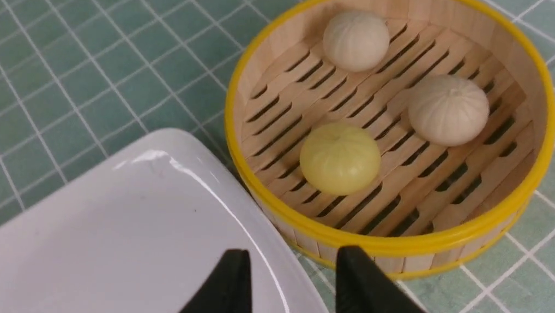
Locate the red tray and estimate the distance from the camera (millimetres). I can't spot any red tray.
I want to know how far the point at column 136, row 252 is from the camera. The estimated depth of the point at column 136, row 252 from the camera is 375 mm.
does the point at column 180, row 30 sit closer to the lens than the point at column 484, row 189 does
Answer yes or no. no
